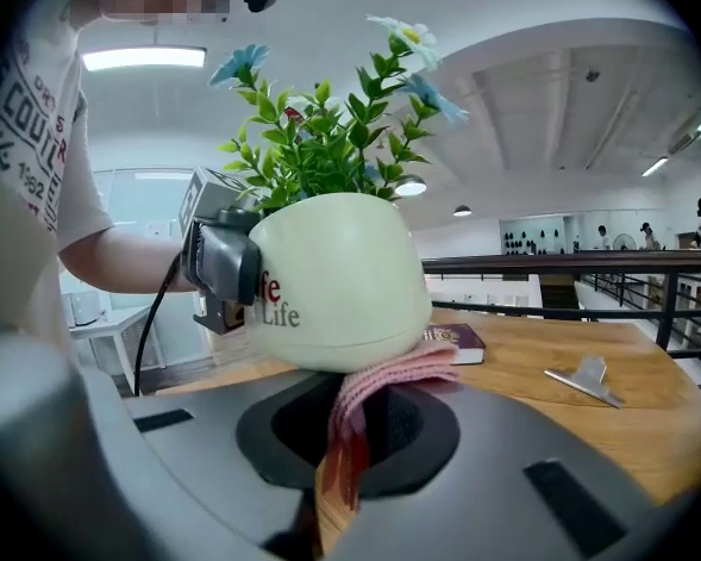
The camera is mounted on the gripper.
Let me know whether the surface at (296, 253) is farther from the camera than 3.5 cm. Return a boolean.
true
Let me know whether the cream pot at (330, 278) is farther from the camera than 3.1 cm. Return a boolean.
true
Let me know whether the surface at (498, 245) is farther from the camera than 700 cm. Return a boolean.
false
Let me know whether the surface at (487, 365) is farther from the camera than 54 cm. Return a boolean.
false
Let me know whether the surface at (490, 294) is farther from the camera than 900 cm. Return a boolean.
false
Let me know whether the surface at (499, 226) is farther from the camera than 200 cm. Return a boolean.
true
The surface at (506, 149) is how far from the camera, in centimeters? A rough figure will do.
281 cm
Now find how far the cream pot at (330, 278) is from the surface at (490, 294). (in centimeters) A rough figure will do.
556 cm
